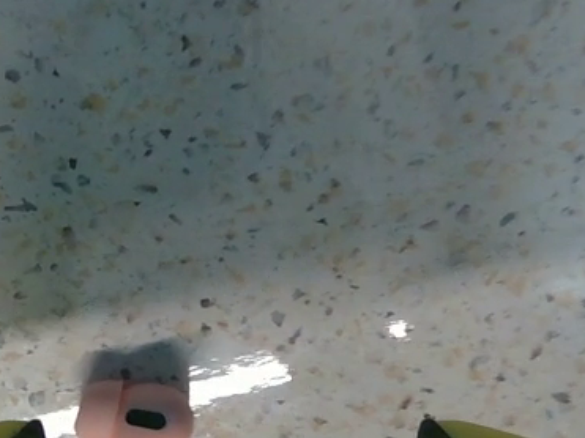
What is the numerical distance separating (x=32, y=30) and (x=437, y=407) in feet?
0.351

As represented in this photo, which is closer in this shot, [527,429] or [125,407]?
[125,407]

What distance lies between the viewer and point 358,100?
0.112 metres

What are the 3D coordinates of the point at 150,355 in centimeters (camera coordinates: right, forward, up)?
(-2.7, 11.6, -2.6)

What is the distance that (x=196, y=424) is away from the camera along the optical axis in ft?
0.401

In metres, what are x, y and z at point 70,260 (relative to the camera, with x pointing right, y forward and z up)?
(-0.040, 0.108, -0.008)

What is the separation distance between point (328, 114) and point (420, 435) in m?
0.055

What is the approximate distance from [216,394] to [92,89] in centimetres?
6.3

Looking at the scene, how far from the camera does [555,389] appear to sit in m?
0.137

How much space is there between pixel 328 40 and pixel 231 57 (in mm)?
17

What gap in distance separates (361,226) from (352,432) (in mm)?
45

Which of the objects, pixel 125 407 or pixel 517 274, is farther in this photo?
pixel 517 274

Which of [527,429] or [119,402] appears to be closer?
[119,402]

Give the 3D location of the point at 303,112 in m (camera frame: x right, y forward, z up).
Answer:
(0.002, 0.110, 0.019)

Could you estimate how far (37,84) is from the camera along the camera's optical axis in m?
0.100

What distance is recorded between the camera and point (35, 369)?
0.112 metres

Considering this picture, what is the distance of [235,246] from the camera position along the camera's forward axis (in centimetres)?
11.4

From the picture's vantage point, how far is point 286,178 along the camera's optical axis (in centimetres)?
11.3

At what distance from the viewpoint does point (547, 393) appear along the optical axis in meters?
0.137

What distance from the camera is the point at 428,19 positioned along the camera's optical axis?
11.1 centimetres

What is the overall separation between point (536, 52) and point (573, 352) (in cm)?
6.3
